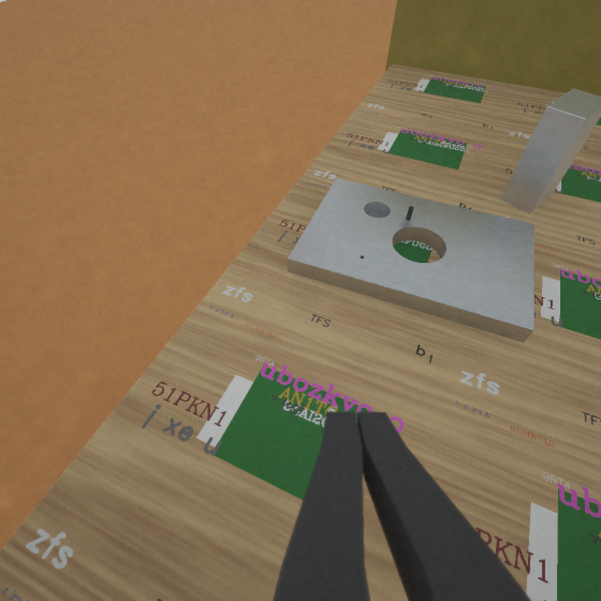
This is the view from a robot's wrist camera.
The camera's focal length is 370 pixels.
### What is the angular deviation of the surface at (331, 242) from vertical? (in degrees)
~90 degrees

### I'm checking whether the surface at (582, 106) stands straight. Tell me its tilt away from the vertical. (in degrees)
~90 degrees

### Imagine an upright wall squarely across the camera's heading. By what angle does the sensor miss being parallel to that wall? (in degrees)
~51 degrees

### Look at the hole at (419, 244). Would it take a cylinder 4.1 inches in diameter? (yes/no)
no

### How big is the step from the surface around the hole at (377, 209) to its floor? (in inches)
~0.4 inches

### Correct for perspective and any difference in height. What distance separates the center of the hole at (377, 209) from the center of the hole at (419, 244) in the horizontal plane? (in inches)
~2.5 inches

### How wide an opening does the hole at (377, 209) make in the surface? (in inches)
~1.1 inches

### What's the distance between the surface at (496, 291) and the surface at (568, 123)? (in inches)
~7.3 inches

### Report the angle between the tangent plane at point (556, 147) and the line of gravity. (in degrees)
~0 degrees

